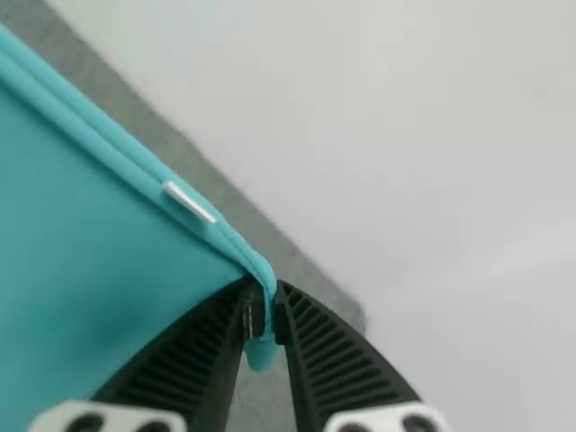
How far back is the surface at [321, 294] relative to the surface at [429, 58], as seen by the camera? Reply in plain English.
Answer:
The depth gap between the surface at [429, 58] and the farther surface at [321, 294] is 7.7 inches.
Looking at this photo, what's the depth of the surface at [395, 282]? Reply in plain English.
Answer:
The range from the camera to the surface at [395, 282] is 24.1 inches.
How much more distant than the surface at [519, 418] is the surface at [393, 355]? Reply in plain English.
Answer:
The distance from the camera to the surface at [393, 355] minus the distance to the surface at [519, 418] comes out to 5.5 inches.
Which is closer: the surface at [488, 57], the surface at [319, 249]? Reply in plain English.
Answer:
Of the surface at [488, 57] and the surface at [319, 249], the camera is closer to the surface at [488, 57].
Now find how far the surface at [393, 355] is from the surface at [429, 58]. Reply in plain English.
Answer:
The surface at [393, 355] lies at a distance from the surface at [429, 58] of about 15.7 inches.
